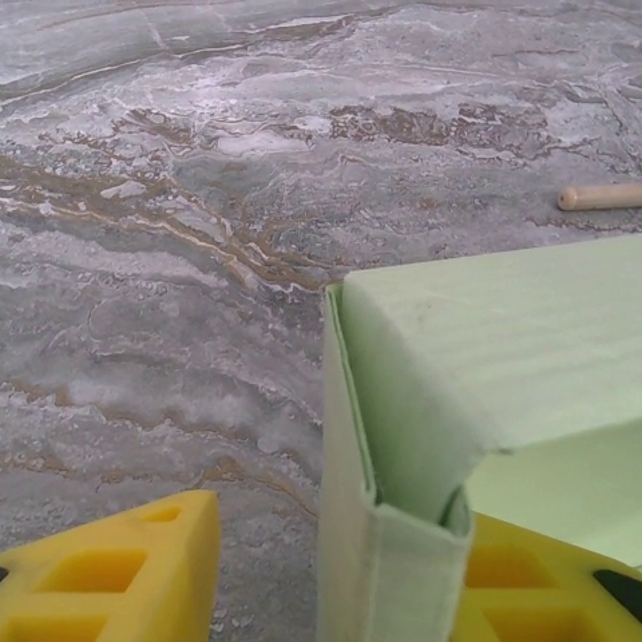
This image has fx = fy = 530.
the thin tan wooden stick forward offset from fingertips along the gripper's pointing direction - 17.3 centimetres
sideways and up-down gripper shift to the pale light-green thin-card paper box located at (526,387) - 2.6 centimetres right and 3.9 centimetres up
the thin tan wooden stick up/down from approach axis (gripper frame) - 2.2 centimetres up
